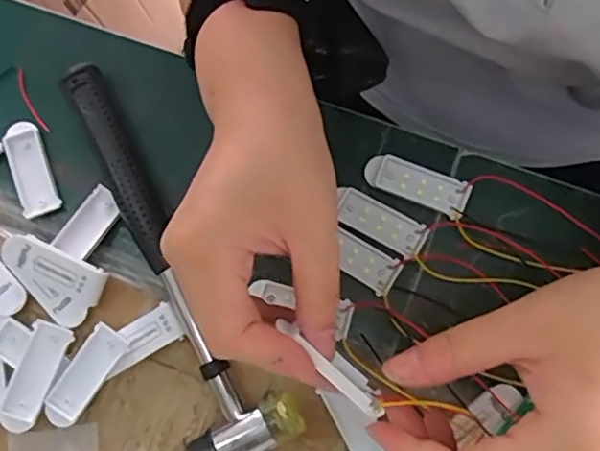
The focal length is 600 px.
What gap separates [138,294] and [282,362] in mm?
129

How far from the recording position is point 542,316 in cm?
23.9

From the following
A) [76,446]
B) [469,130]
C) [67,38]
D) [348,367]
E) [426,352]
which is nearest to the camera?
[426,352]

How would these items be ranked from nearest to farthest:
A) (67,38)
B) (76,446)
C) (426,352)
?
(426,352) < (76,446) < (67,38)

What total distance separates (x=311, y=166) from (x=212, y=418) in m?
0.154

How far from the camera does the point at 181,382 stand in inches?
13.01

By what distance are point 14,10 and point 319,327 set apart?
0.277m

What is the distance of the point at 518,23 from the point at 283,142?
113mm

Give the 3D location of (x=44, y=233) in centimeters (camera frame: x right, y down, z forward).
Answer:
(-14.8, 0.5, 35.0)

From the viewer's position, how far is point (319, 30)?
1.034 feet

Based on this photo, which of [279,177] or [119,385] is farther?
[119,385]

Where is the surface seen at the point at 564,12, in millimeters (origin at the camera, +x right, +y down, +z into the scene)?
(106, -85, 242)

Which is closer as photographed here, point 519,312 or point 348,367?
point 519,312

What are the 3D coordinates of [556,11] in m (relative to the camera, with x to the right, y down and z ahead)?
(0.103, -0.086, 0.243)

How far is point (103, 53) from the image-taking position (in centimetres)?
36.9

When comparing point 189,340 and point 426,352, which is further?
point 189,340

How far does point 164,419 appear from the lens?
0.327 m

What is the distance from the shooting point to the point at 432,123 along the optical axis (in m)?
0.428

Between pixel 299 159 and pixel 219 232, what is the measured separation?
52mm

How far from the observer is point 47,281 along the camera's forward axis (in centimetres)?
32.8

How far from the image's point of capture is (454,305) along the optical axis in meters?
0.332

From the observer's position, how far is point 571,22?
245 mm

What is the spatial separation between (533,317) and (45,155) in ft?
0.909
